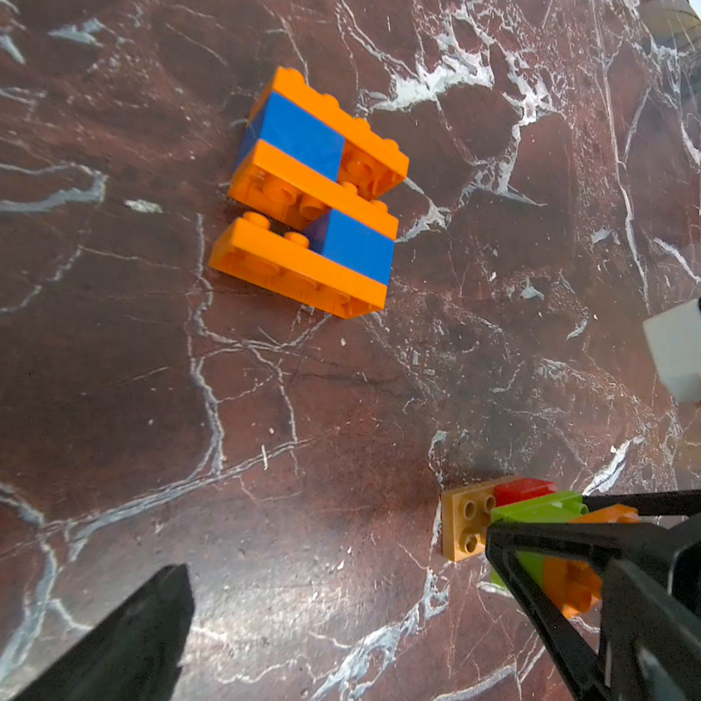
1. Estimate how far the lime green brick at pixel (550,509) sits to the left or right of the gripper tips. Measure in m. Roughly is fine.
right by 0.08 m
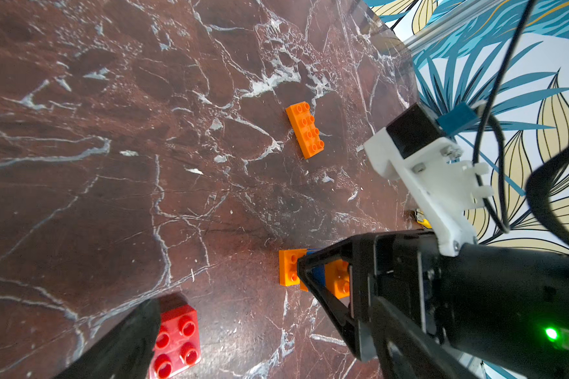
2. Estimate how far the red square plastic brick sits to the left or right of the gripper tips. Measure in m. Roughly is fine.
left by 0.06 m
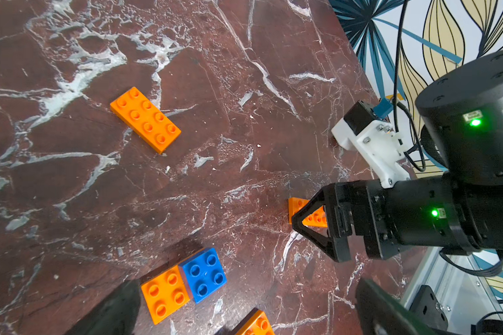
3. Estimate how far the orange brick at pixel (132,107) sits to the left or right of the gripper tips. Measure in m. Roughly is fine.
left by 0.11 m
